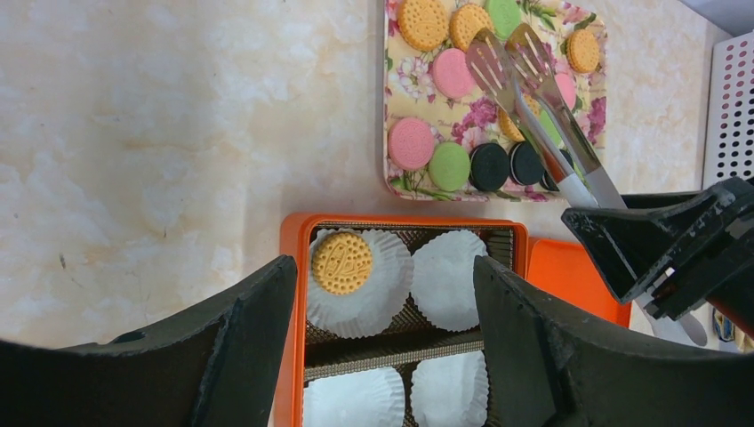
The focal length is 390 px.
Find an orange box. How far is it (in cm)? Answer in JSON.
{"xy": [297, 227], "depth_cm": 25.8}
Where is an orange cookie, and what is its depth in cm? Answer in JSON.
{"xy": [417, 17], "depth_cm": 32.4}
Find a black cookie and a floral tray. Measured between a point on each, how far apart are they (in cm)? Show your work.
Black cookie: at (491, 162), depth: about 36.7 cm
Floral tray: at (461, 119), depth: about 36.2 cm
Offset across the image: about 4.9 cm
Depth offset = 36.7 - 36.2 = 0.5 cm
Straight-line distance = sqrt(offset across the image^2 + depth offset^2) = sqrt(4.9^2 + 0.5^2) = 4.9 cm
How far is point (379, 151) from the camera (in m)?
0.327
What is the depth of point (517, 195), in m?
0.395
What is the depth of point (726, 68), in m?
0.582
